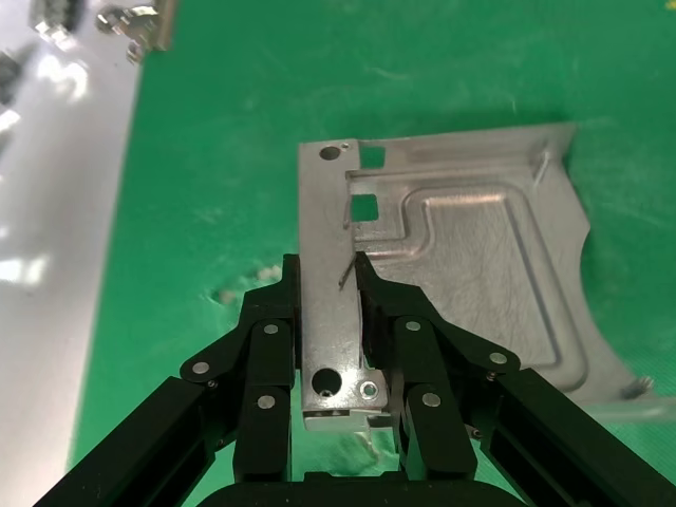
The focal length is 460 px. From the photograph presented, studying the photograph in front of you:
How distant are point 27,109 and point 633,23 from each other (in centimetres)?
59.5

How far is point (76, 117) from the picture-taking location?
0.488 meters

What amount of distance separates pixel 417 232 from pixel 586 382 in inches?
3.28

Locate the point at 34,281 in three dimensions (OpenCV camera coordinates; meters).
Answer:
(-0.287, 0.026, 0.407)

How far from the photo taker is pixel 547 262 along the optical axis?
191 millimetres

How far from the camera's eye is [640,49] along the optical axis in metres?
0.220

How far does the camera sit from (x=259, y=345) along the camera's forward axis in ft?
0.375

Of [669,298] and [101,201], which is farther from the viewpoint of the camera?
[101,201]

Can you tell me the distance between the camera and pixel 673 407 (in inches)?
6.52

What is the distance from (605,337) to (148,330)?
0.217 metres

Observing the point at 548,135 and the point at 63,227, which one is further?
the point at 63,227

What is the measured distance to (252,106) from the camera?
274mm

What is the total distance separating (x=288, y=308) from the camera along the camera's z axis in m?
0.131

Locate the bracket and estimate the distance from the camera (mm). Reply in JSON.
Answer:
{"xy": [471, 263], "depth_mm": 194}

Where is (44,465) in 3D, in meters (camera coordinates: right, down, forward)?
(-0.218, 0.158, 0.319)

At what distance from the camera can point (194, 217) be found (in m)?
0.260

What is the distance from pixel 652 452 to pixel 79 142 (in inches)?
20.69

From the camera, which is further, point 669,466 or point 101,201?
point 101,201
